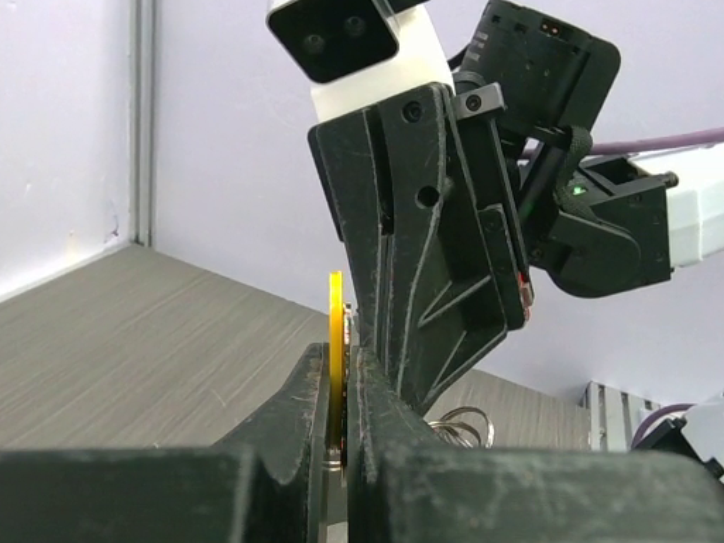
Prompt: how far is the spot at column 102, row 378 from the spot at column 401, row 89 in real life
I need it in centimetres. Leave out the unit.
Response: 49

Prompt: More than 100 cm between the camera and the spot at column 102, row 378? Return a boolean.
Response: false

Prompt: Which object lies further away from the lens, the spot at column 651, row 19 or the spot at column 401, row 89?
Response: spot at column 651, row 19

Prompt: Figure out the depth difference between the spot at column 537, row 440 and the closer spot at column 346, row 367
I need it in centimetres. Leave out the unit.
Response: 50

